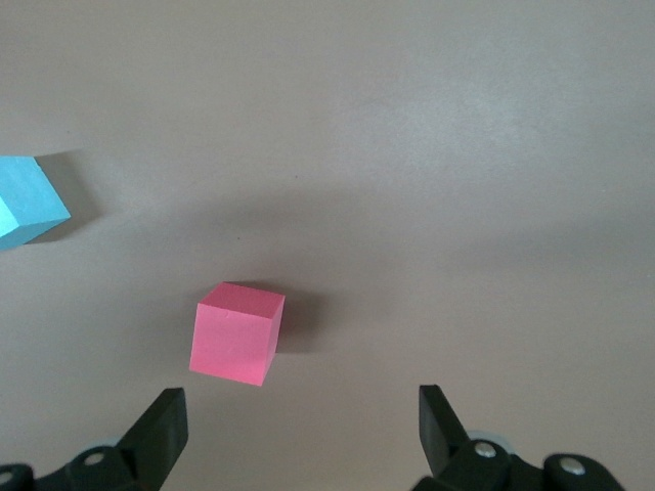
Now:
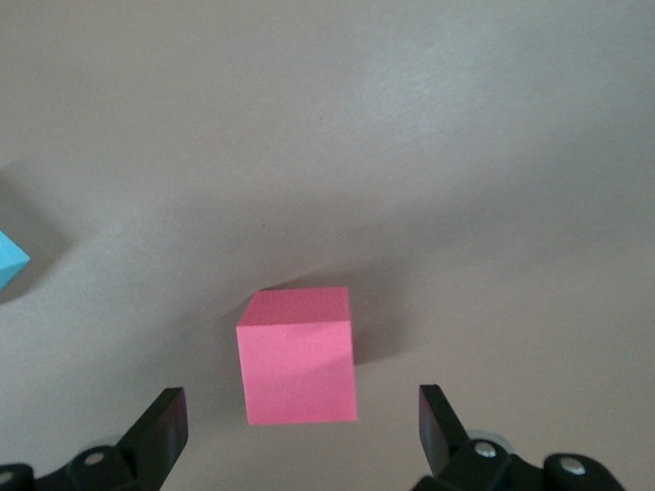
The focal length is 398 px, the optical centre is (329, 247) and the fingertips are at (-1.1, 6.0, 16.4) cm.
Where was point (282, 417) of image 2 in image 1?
[212, 371]
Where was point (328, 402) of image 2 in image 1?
[245, 369]
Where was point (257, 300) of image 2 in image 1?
[219, 288]
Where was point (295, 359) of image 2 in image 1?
[230, 335]
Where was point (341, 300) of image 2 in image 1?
[275, 303]
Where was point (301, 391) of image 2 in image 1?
[229, 357]
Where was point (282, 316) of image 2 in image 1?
[230, 304]
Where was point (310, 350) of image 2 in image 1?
[241, 331]
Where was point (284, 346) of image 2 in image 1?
[225, 324]
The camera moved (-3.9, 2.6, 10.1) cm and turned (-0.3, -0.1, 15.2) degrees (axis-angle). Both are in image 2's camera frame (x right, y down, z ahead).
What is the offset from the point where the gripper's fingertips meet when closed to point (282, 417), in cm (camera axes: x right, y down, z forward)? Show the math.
Match in image 1: (212, 371)
Lens distortion: small
Without the rotation = (212, 371) rotated by (0.3, 0.1, -15.2) degrees = (249, 395)
Shift in x = 249 - 282 = -33 px
Pixels from centre = 249 - 329 = -80 px
Depth = (focal length · move right - pixels from centre · move ahead) / shift = (398 · (-3.9) - (-80) · 10.1) / (-33) = (-1552.2 - (-808)) / (-33) = -744.2 / (-33) = 22.6 cm
Right of the camera = (x - centre x) · depth / focal length = (282 - 329) · 22.6 / 398 = -2.7 cm
Down from the camera = (y - centre y) · depth / focal length = (417 - 247) · 22.6 / 398 = 9.7 cm
From the fingertips = (right, down, depth) - fingertips = (-2.7, 9.7, 22.6) - (-1.1, 6.0, 16.4) = (-1.6, 3.7, 6.2) cm
Between the fingers? no
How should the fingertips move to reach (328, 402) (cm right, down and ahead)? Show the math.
Match in image 1: (245, 369)
Lens distortion: small
Without the rotation = (245, 369) rotated by (0.3, 0.1, -15.2) degrees = (280, 384)
Shift in x = 280 - 328 = -48 px
Pixels from centre = 280 - 329 = -49 px
Depth = (focal length · move right - pixels from centre · move ahead) / shift = (398 · (-3.9) - (-49) · 10.1) / (-48) = (-1552.2 - (-494.9)) / (-48) = -1057.3 / (-48) = 22.0 cm
Right of the camera = (x - centre x) · depth / focal length = (328 - 329) · 22.0 / 398 = -0.1 cm
Down from the camera = (y - centre y) · depth / focal length = (402 - 247) · 22.0 / 398 = 8.6 cm
From the fingertips = (right, down, depth) - fingertips = (-0.1, 8.6, 22.0) - (-1.1, 6.0, 16.4) = (1.0, 2.6, 5.6) cm
Between the fingers? no
